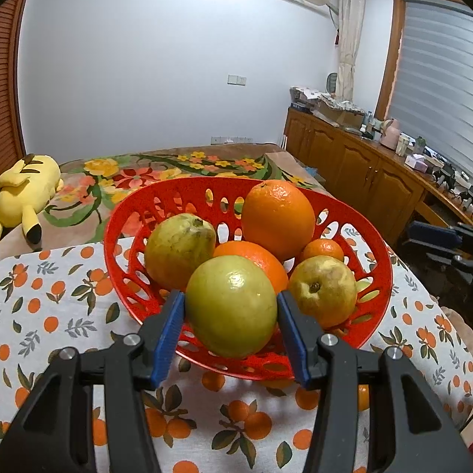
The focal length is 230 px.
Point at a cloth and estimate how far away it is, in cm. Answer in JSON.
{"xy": [254, 409], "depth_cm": 15.8}
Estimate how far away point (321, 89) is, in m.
1.94
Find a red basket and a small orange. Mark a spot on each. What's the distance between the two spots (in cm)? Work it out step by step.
Red basket: at (163, 199), depth ≈ 23.3 cm
Small orange: at (276, 213), depth ≈ 20.9 cm
Gap across the image ≈ 11.6 cm
Depth gap = 23.3 − 20.9 = 2.4 cm
Distance = √(gap across the image² + depth gap²) = √(11.6² + 2.4²) = 11.8 cm
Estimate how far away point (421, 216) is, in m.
1.05
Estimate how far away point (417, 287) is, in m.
0.29
